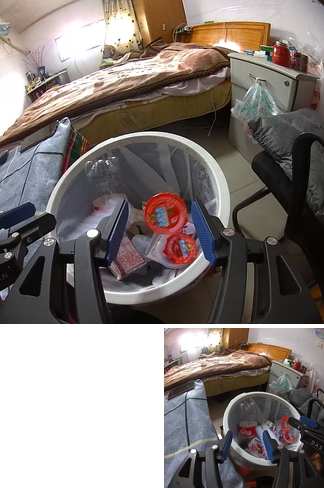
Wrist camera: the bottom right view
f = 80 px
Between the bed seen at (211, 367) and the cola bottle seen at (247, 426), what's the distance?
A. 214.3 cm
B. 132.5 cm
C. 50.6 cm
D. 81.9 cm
D
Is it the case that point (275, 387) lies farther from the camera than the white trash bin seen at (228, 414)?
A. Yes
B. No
A
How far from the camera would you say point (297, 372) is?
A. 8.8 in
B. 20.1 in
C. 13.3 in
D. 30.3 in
B
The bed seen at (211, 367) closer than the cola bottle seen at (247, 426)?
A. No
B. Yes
A
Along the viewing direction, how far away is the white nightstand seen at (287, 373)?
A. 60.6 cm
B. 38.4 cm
A
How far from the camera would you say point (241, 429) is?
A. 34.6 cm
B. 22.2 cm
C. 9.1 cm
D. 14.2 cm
B
